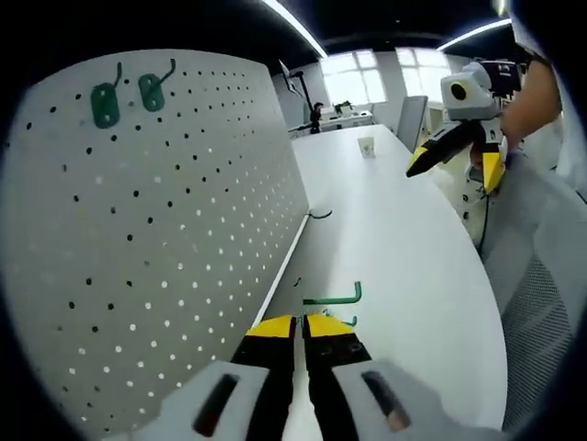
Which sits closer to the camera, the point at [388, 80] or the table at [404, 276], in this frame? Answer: the table at [404, 276]
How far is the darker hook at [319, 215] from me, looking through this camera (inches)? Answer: 18.3 inches
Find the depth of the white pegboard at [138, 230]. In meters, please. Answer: 0.117 meters
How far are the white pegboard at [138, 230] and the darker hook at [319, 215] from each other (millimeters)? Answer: 394 millimeters
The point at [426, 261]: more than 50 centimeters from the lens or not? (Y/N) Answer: N
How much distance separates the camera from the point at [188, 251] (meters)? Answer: 0.166 meters
